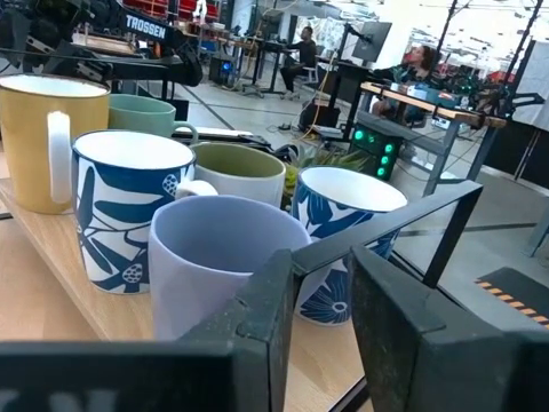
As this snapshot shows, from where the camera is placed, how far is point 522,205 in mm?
4275

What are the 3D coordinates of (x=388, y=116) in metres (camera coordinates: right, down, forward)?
(1.136, -0.895, 3.673)

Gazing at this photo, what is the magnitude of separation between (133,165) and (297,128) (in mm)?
4538

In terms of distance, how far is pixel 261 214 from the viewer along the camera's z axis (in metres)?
0.218

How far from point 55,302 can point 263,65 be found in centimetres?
581.2

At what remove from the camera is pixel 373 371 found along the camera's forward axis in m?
0.085

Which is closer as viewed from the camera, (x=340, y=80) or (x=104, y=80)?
(x=104, y=80)

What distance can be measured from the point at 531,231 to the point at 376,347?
4307 mm

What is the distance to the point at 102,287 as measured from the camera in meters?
0.292

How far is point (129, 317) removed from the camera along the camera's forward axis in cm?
27.7

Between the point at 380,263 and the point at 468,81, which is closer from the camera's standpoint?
the point at 380,263

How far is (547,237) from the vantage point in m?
3.485

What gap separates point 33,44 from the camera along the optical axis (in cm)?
49.4

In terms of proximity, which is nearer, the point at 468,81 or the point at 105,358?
the point at 105,358

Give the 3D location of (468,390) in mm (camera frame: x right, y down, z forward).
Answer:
(26, 25, 49)

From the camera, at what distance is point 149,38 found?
71.9 cm

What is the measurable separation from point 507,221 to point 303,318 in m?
4.136

